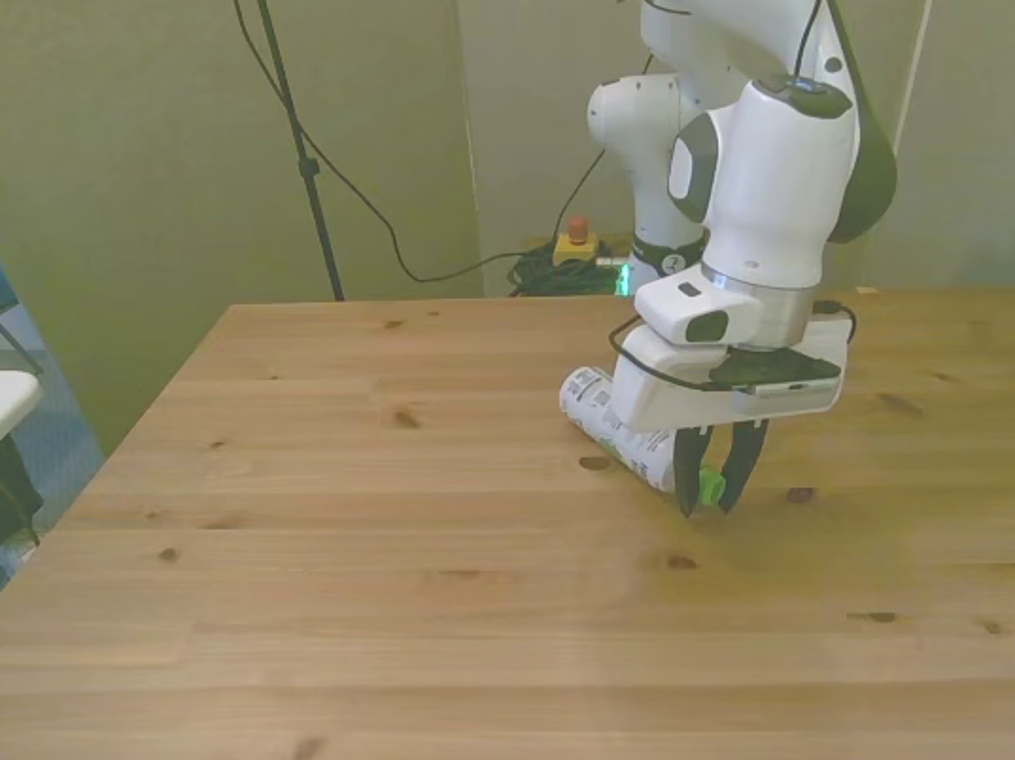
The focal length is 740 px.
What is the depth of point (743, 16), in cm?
65.8
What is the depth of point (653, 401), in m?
0.546
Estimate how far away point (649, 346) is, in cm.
53.4
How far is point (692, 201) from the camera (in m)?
0.554
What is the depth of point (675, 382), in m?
0.549
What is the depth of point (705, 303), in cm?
52.4
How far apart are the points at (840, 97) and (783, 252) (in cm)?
10.7
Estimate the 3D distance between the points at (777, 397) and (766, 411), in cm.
1.4
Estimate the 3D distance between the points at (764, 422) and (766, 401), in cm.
2.8
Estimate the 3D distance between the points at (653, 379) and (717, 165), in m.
0.161
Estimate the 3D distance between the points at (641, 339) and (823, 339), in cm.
15.1
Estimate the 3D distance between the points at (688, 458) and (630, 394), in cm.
9.4
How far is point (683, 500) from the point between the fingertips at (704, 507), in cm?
2.9
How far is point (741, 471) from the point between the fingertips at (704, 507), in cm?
4.9
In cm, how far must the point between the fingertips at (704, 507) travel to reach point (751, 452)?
6.7
